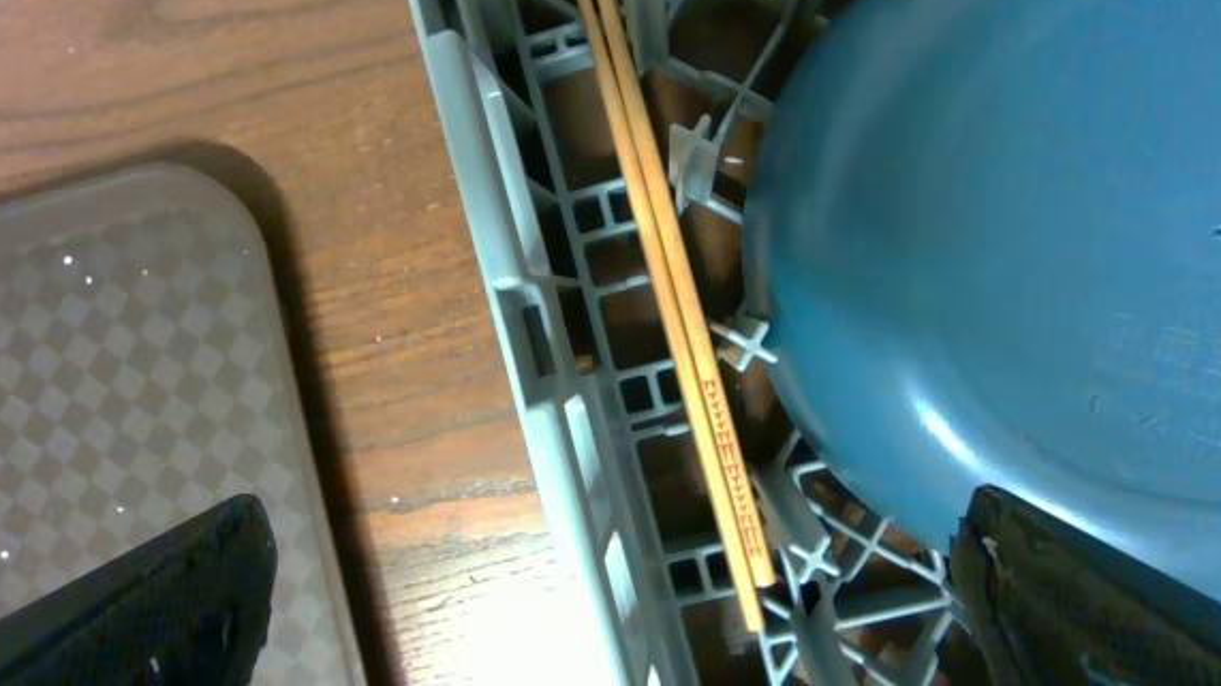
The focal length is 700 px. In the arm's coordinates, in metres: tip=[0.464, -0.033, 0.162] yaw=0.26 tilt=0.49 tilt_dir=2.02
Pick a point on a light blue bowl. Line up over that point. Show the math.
Light blue bowl: pixel (1021, 201)
Spot straight below the gripper: (648, 420)
Gap right in the picture ≈ 0.088 m
Gap up in the picture ≈ 0.060 m
Picture right, in the arm's axes = (cos(yaw), sin(yaw)) = (cos(0.26), sin(0.26)) = (0.966, 0.257)
Picture up, in the arm's axes = (-sin(yaw), cos(yaw)) = (-0.257, 0.966)
Move = gap right · picture right + gap up · picture up = 0.088 · (0.966, 0.257) + 0.060 · (-0.257, 0.966) = (0.070, 0.081) m
Target = tip + move = (0.464, -0.033) + (0.070, 0.081) = (0.534, 0.048) m
Distance to move = √(0.070² + 0.081²) = 0.107 m
Lined up before moving (within 0.02 m)? 0.107 ≥ 0.02, so no
